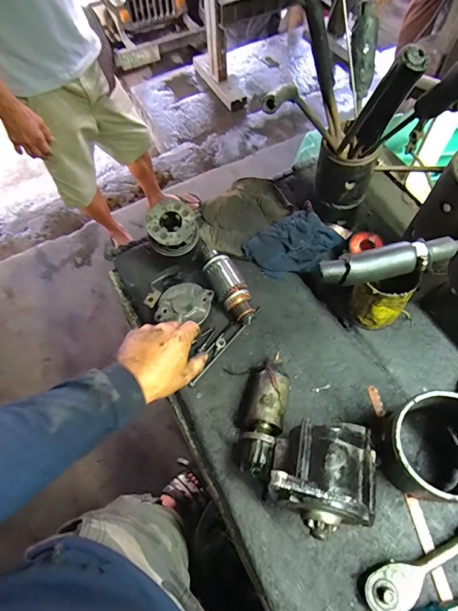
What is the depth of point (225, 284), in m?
0.569
